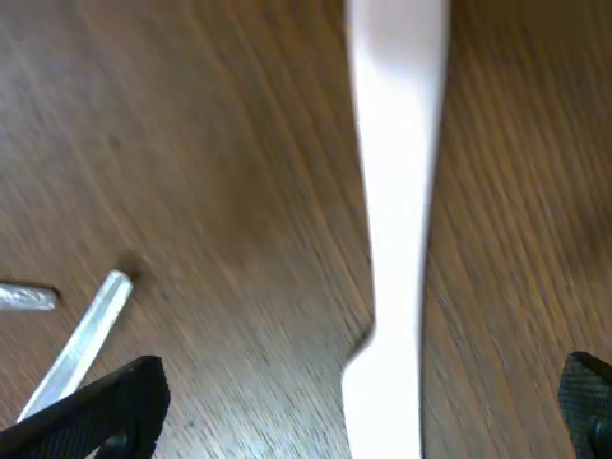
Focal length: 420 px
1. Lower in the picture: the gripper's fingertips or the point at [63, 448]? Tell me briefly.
In the picture, the point at [63, 448] appears lower than the gripper's fingertips.
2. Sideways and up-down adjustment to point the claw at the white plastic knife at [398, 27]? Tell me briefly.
Roughly 8 mm right and 72 mm up.
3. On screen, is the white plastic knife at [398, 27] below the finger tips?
No.
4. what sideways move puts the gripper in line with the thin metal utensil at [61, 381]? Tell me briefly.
Roughly 96 mm left for the thin metal utensil at [61, 381].
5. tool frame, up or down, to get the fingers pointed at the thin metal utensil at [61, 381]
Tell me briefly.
The gripper should go down.
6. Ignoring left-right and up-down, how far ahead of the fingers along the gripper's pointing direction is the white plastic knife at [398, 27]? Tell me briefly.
It's 45 mm.
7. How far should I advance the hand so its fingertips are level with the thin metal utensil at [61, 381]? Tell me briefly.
24 mm or so.
